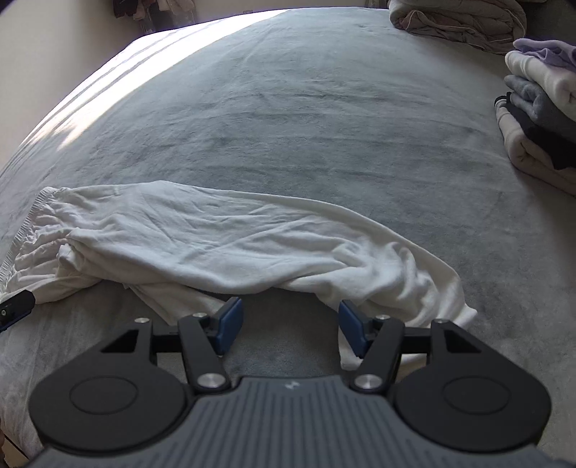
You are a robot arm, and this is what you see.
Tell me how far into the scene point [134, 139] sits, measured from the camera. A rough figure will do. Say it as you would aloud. thirty-eight centimetres
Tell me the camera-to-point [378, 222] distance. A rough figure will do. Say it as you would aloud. twenty-three centimetres
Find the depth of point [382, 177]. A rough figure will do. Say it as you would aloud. twenty-seven centimetres
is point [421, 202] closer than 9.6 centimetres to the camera no
